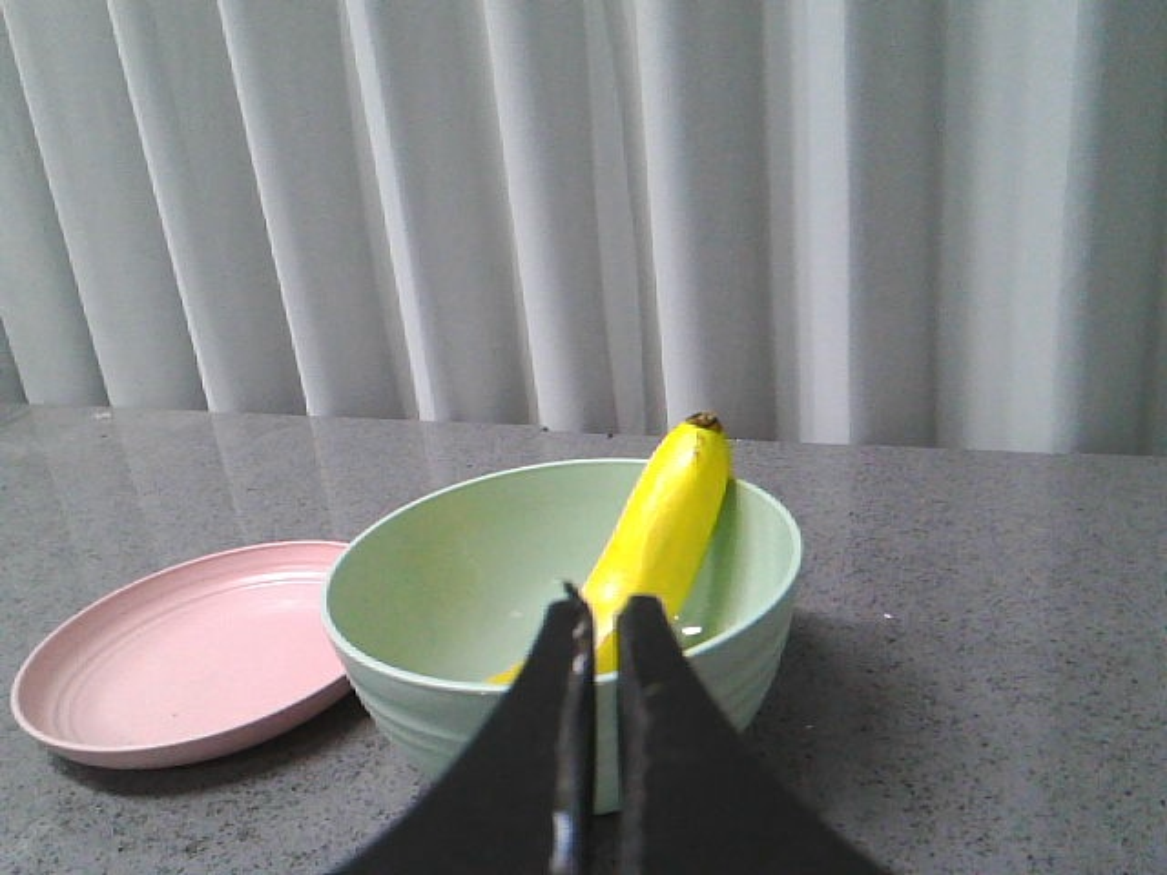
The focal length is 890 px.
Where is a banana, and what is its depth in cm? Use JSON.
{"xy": [659, 542], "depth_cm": 40.1}
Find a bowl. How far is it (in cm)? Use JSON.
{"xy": [440, 593], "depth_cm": 43.8}
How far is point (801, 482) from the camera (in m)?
0.651
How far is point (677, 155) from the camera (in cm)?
69.3
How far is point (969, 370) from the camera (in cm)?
68.7
